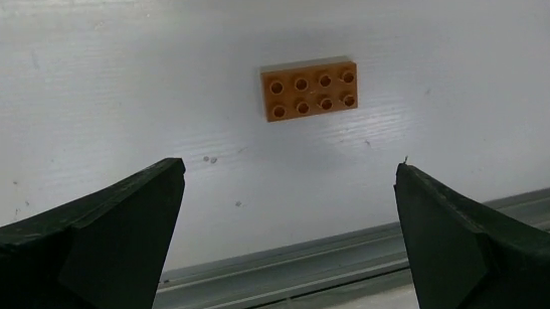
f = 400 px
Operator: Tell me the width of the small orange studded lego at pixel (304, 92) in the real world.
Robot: 3.2 centimeters
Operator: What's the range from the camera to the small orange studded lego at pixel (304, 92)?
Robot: It's about 25.9 centimeters away.
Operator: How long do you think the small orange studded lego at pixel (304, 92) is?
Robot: Around 6.3 centimeters, longest side.
